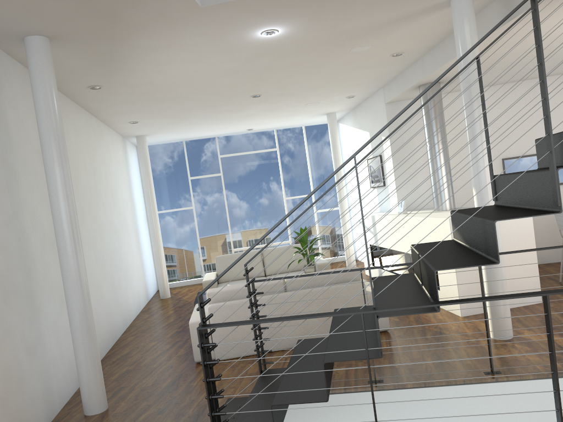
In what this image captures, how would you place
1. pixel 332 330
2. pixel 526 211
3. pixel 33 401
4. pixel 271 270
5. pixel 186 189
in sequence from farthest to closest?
pixel 186 189 → pixel 271 270 → pixel 33 401 → pixel 332 330 → pixel 526 211

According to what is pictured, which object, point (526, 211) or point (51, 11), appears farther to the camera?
point (51, 11)

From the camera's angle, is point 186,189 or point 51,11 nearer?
point 51,11

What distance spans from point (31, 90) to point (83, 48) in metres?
0.60

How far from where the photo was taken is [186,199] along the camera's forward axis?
8196 millimetres

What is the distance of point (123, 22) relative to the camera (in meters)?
2.99

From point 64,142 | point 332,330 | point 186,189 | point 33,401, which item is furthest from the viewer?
point 186,189

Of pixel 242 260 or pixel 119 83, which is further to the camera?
pixel 242 260

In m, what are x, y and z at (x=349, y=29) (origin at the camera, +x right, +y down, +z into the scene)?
(0.52, -1.48, 3.71)

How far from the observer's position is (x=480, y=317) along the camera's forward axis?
13.2ft

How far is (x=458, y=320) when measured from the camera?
160 inches

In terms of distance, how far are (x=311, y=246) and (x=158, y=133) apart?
315 centimetres

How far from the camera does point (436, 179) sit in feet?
17.0

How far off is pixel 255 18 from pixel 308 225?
547 cm

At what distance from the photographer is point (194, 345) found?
151 inches

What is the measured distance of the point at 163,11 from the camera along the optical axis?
9.53 feet

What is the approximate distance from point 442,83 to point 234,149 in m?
3.94

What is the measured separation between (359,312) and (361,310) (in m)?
0.03

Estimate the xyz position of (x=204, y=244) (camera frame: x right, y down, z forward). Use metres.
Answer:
(-1.30, 0.35, 8.26)

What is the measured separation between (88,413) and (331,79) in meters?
3.92

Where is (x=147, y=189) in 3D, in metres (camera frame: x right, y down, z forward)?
(-1.95, -0.49, 7.09)

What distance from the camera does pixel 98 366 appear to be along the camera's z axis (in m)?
3.14

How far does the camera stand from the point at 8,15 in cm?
268
